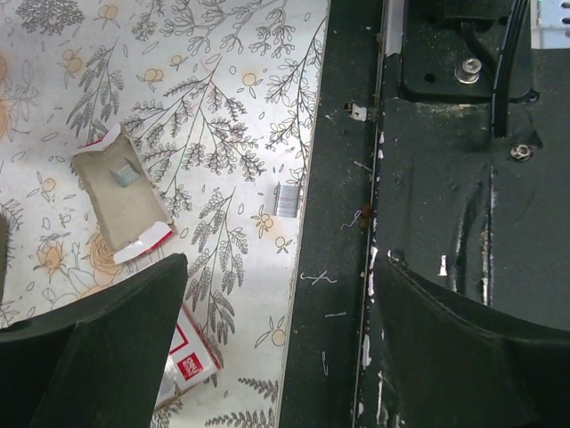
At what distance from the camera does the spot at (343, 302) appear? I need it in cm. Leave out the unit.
20.2

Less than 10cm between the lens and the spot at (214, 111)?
no

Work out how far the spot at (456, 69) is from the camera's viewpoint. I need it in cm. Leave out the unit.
19.9

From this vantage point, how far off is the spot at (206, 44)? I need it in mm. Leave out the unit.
235

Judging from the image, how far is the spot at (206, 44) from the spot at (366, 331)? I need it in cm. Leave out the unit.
21.0

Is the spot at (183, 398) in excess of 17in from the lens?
no

